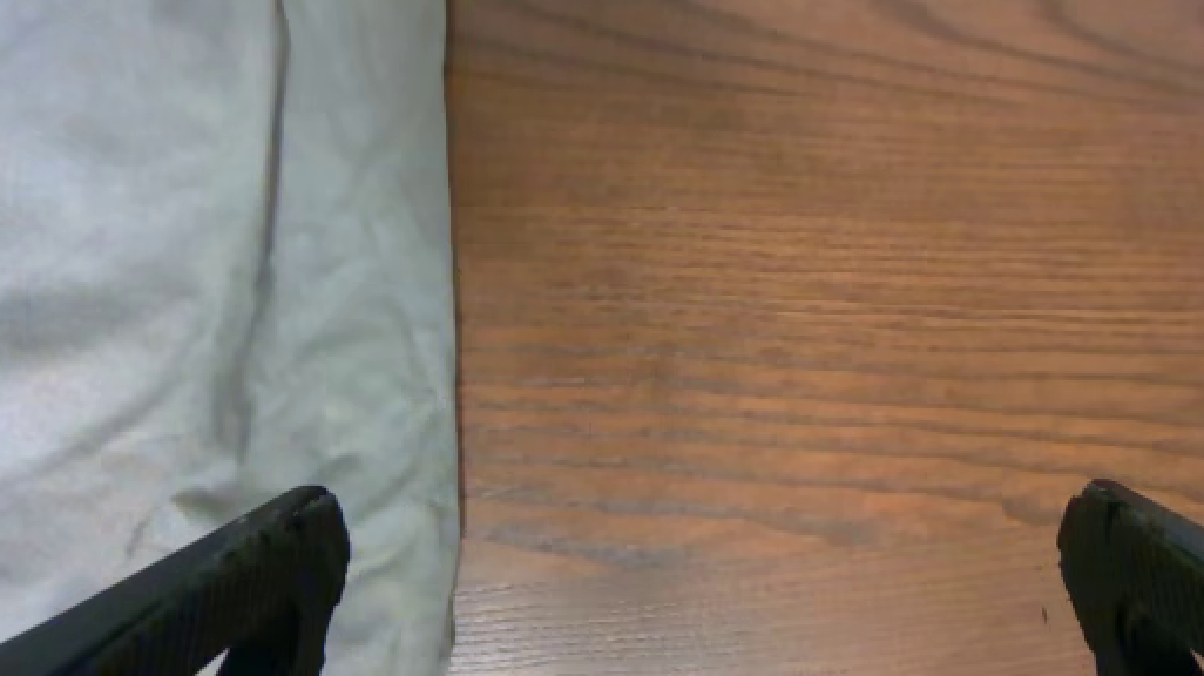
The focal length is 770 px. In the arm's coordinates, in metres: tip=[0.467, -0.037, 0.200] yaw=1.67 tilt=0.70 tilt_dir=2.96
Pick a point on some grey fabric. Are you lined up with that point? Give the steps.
Grey fabric: pixel (203, 221)
Where the gripper would land if lowered vertically: (585, 454)
Offset right in the picture ≈ -0.128 m
Offset up in the picture ≈ 0.074 m
Picture right, in the arm's axes = (cos(yaw), sin(yaw)) = (cos(1.67), sin(1.67)) = (-0.099, 0.995)
Picture up, in the arm's axes = (-sin(yaw), cos(yaw)) = (-0.995, -0.099)
Move = offset right × picture right + offset up × picture up = -0.128 × (-0.099, 0.995) + 0.074 × (-0.995, -0.099) = (-0.061, -0.135) m
New position = tip + move = (0.467, -0.037) + (-0.061, -0.135) = (0.406, -0.172) m
Length of the move = √((-0.061)² + (-0.135)²) = 0.148 m
Lined up (within 0.02 m)? 0.148 ≥ 0.02, so no
